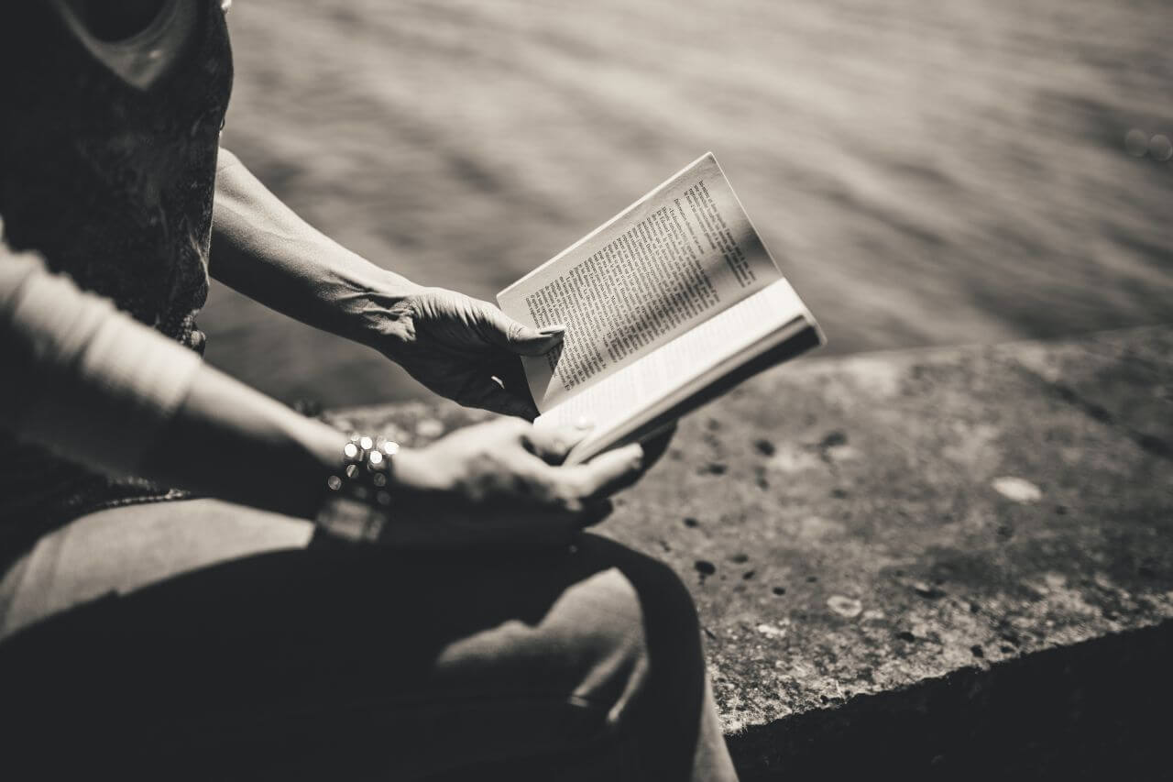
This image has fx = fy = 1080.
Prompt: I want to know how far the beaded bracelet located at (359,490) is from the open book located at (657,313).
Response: Straight-line distance, the beaded bracelet located at (359,490) to the open book located at (657,313): 27.5 centimetres.

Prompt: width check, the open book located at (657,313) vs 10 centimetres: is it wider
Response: Yes.

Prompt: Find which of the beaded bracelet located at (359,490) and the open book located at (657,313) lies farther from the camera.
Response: Of the beaded bracelet located at (359,490) and the open book located at (657,313), the more remote from the camera is the open book.

